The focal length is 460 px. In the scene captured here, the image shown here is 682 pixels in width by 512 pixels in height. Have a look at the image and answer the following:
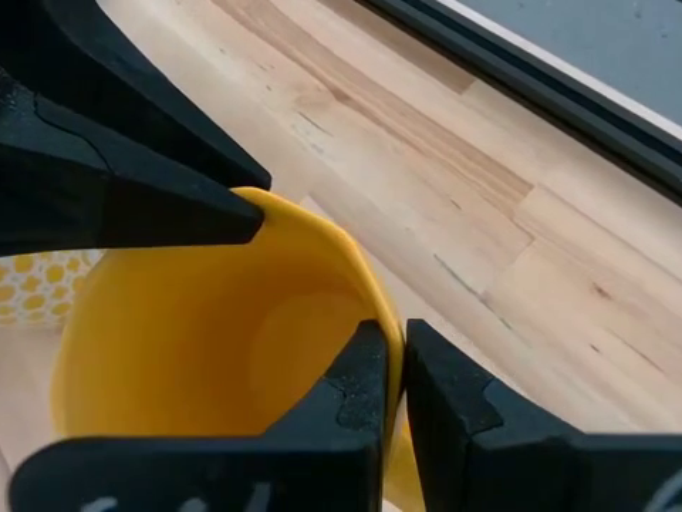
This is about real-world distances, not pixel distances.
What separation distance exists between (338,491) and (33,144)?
0.08m

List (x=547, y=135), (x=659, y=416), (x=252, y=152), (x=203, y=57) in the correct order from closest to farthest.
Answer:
(x=659, y=416) → (x=547, y=135) → (x=252, y=152) → (x=203, y=57)

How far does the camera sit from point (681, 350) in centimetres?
21.8

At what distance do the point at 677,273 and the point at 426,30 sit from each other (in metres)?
0.21

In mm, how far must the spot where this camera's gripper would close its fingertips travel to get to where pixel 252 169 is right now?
57

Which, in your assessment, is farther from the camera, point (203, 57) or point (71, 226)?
point (203, 57)

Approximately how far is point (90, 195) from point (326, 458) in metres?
0.08

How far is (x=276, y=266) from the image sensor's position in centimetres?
14.6

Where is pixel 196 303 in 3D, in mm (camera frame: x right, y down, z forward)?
(-46, 15, 148)

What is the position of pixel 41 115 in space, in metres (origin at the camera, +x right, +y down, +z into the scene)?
(-0.055, -0.026, 0.086)

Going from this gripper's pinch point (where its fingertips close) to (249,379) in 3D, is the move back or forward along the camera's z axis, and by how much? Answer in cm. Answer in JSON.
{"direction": "forward", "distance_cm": 5.7}

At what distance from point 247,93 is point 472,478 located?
0.33m

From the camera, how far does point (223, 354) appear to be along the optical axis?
16.0 centimetres

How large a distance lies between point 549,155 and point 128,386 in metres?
0.25

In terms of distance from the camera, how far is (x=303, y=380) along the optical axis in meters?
0.16

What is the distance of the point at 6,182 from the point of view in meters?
0.09

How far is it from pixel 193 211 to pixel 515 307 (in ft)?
0.64

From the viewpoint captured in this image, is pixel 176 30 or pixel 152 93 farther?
pixel 176 30

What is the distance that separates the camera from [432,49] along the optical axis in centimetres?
31.5

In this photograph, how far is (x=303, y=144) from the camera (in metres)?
0.32

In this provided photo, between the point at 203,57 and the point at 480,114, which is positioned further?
the point at 203,57

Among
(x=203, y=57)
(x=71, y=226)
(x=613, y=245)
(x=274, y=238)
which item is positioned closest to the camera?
(x=71, y=226)

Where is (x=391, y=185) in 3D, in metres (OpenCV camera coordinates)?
(0.032, -0.044, 0.289)

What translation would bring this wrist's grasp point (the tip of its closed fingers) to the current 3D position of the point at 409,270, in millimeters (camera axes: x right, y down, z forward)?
(27, -11, 159)

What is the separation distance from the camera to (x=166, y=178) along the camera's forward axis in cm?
9.8

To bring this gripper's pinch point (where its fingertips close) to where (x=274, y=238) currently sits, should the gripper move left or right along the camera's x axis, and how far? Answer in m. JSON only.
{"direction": "left", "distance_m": 0.032}

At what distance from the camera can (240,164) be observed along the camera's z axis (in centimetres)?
11.7
